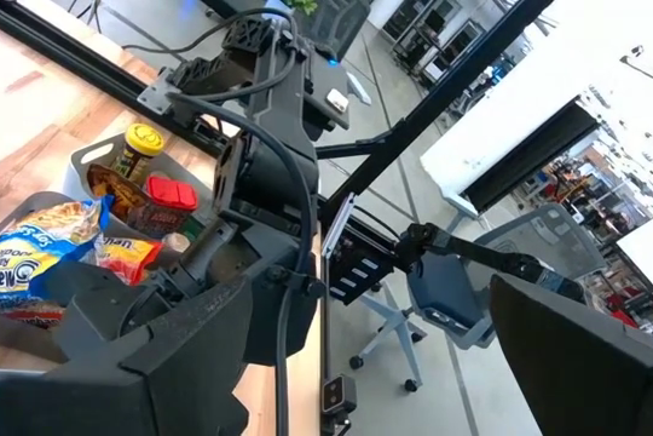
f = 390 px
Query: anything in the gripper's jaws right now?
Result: No, they look empty
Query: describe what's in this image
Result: A wrist camera view, tilted, of black robot arms at a wooden table with gray bins of snack bags and seasoning containers, with an office chair and a workshop-like space in the background.
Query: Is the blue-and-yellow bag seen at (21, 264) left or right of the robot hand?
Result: Left
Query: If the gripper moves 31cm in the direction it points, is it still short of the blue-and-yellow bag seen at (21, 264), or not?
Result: Nope
